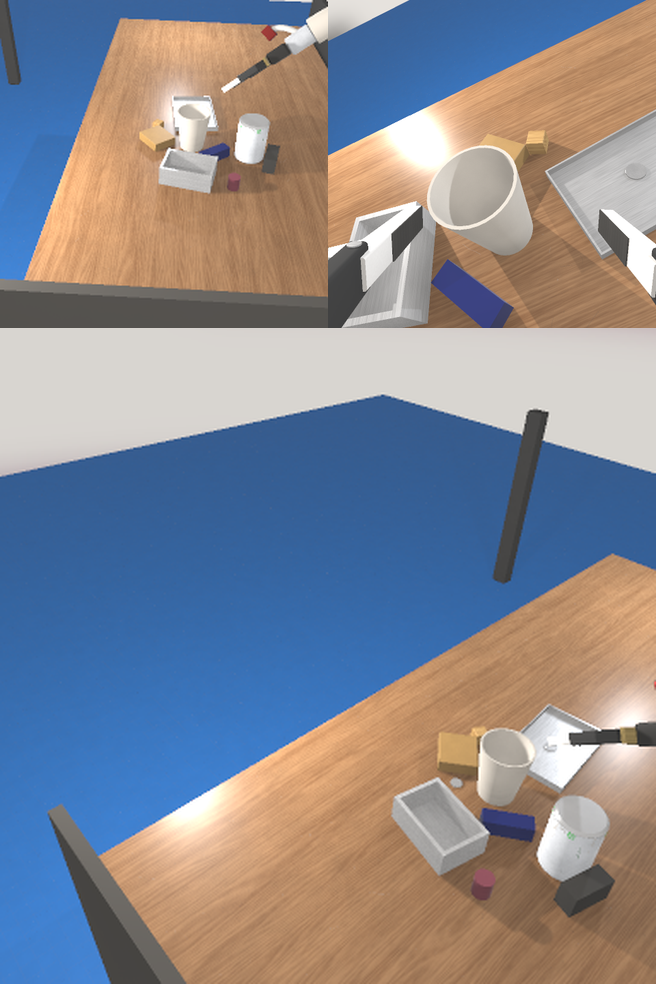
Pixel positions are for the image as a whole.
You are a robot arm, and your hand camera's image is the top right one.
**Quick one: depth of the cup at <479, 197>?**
31.0 centimetres from the camera.

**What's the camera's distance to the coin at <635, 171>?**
Looks like 29.6 centimetres.

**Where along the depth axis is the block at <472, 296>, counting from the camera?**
It's about 26.1 centimetres away.

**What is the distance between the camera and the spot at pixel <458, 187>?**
Maybe 28.7 centimetres.

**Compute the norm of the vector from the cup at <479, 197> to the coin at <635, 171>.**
About 17.8 centimetres, straight-line.

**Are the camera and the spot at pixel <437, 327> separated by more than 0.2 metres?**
Yes.

